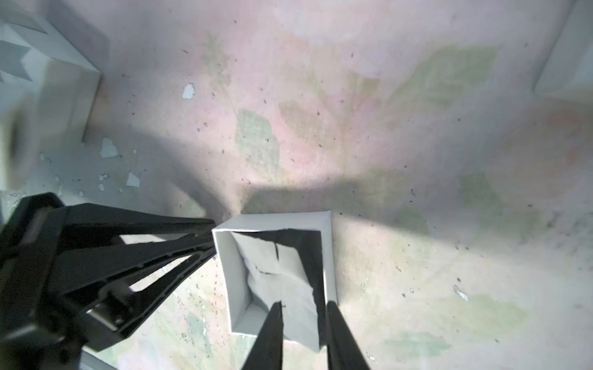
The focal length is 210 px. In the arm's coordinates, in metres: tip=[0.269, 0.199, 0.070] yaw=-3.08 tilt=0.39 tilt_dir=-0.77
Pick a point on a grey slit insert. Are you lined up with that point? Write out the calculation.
Grey slit insert: at (279, 273)
Spot straight below the gripper: (323, 251)
Offset right in the picture ≈ -0.021 m
Offset up in the picture ≈ -0.002 m
Picture right, in the arm's axes = (cos(yaw), sin(yaw)) = (cos(-3.08), sin(-3.08)) = (-0.998, -0.062)
Picture up, in the arm's axes = (-sin(yaw), cos(yaw)) = (0.062, -0.998)
Move = offset right · picture right + offset up · picture up = -0.021 · (-0.998, -0.062) + (-0.002) · (0.062, -0.998) = (0.021, 0.003) m
Goal = tip + move = (0.269, 0.199) + (0.021, 0.003) = (0.290, 0.202) m
Distance to move = √(0.021² + 0.003²) = 0.021 m
Lined up (within 0.02 m)? 0.021 ≥ 0.02, so no
